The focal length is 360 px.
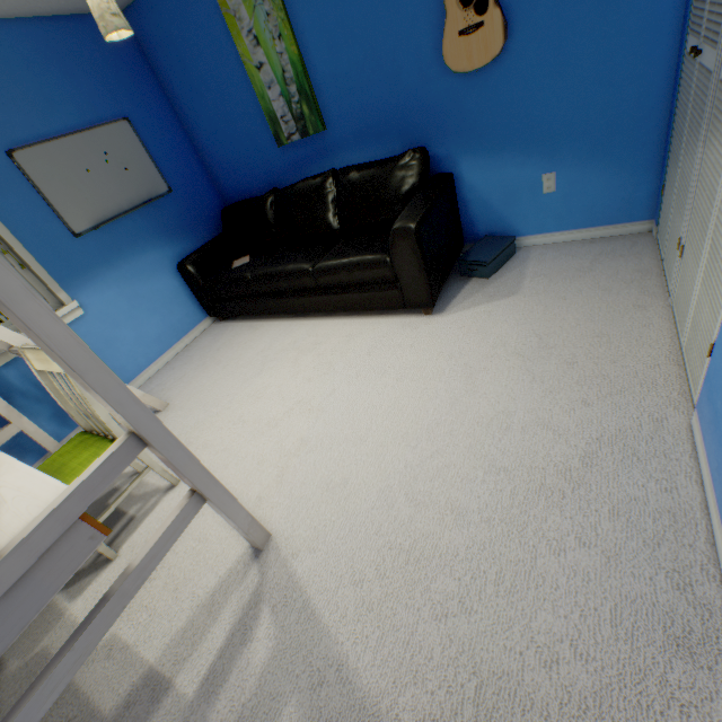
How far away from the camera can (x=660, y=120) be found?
2113 mm

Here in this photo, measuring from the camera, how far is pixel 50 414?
2.71 metres

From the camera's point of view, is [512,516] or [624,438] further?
[624,438]

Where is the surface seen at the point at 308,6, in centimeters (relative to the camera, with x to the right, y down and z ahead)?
(-36, -242, 246)

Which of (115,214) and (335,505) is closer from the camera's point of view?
(335,505)

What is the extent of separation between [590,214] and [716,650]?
2530mm

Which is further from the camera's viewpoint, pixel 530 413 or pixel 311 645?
pixel 530 413

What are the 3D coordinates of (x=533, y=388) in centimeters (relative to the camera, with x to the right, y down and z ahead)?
(85, 14, 178)

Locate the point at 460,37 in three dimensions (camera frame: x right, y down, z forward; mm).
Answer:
(600, -1941, 2168)

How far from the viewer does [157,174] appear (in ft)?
10.8

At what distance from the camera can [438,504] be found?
1.48m

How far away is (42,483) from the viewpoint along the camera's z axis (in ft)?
3.81

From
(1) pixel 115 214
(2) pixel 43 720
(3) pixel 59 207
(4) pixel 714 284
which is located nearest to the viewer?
(4) pixel 714 284

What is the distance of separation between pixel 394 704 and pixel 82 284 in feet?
10.9

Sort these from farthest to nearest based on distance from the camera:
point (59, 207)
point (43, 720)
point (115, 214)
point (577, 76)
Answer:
point (115, 214) > point (59, 207) > point (577, 76) > point (43, 720)

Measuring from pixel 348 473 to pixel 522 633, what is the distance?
91 centimetres

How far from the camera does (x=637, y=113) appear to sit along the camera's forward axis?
2.13 meters

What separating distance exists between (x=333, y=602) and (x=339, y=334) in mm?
1837

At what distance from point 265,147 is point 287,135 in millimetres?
305

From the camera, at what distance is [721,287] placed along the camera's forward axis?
118 centimetres

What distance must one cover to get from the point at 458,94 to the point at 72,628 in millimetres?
3653

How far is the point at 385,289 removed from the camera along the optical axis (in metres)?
2.54

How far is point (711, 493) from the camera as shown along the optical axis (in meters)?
1.15
